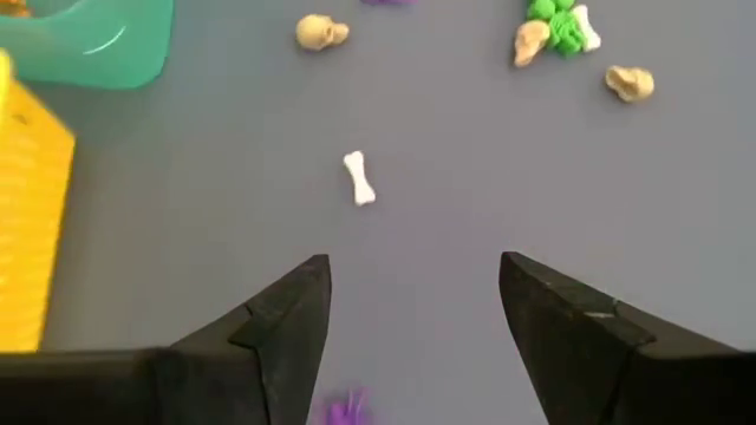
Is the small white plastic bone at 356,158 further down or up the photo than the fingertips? up
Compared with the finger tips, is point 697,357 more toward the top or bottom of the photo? bottom
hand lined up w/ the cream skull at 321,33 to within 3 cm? no
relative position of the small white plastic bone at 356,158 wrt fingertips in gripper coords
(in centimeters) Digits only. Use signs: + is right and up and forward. (-2.0, 1.4, 8.8)
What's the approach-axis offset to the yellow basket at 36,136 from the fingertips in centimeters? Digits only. 4.7
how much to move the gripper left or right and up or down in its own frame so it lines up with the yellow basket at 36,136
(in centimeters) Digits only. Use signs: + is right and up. (-13.8, 3.2)
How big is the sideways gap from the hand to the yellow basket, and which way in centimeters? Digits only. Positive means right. -13.8
